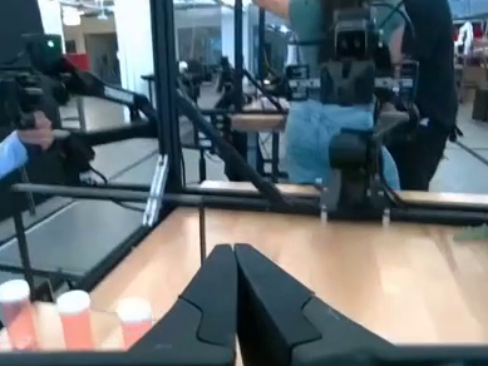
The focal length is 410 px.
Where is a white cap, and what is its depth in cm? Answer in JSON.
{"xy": [74, 301], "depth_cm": 34.8}
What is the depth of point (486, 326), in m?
0.45
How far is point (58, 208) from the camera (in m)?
0.86
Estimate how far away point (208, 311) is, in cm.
6.8
